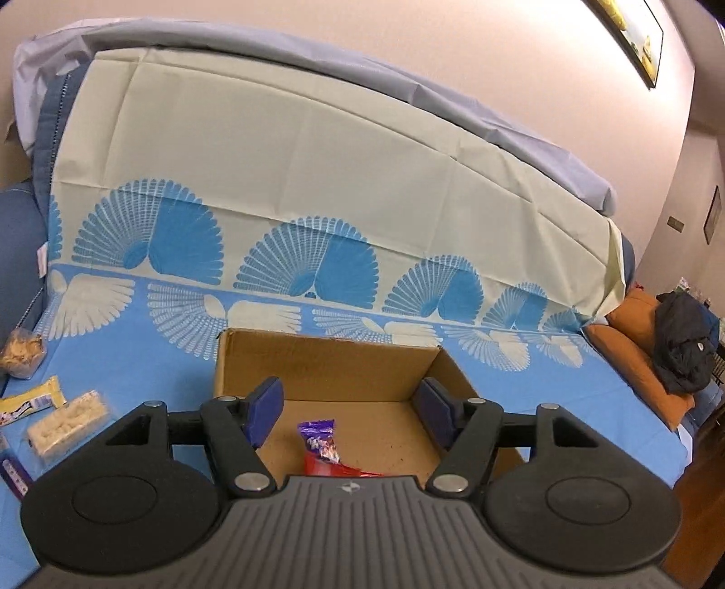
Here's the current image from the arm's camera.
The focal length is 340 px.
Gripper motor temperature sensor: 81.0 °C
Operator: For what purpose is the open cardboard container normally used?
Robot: It is normally used for storing or transporting items.
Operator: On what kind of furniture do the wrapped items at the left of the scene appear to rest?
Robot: They appear to rest on a sofa with a blue and cream patterned cover.
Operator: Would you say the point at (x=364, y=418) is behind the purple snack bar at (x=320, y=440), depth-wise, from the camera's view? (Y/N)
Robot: Y
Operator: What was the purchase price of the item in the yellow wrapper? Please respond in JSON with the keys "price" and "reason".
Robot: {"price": null, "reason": "The purchase price cannot be determined from the photo."}
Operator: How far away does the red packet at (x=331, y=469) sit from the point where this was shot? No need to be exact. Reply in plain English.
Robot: About 30 centimetres.
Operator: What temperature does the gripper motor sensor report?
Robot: The gripper motor temperature sensor reports 81.0 °C.
